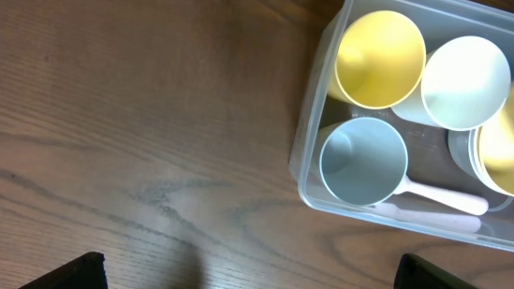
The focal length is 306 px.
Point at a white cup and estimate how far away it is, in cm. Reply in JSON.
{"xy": [466, 82], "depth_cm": 26.5}
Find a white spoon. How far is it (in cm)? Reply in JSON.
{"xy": [437, 195], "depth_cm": 35.1}
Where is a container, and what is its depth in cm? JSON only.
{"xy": [313, 134], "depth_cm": 24.2}
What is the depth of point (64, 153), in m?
0.32
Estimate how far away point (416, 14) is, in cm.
24.8
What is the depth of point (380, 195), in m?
0.26
